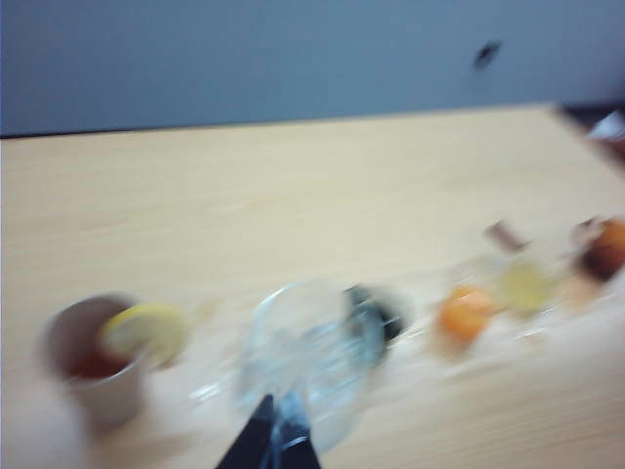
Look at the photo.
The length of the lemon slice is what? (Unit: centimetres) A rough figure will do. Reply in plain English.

Probably 6 cm.

